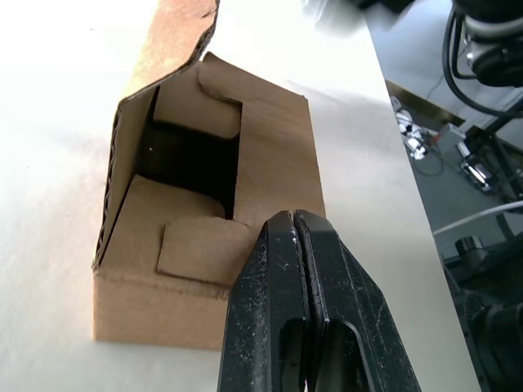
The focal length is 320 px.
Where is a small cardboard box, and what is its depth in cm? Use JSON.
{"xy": [213, 153], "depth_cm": 13.5}
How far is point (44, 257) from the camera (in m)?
0.122
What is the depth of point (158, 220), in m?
0.096
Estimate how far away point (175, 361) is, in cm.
11.4
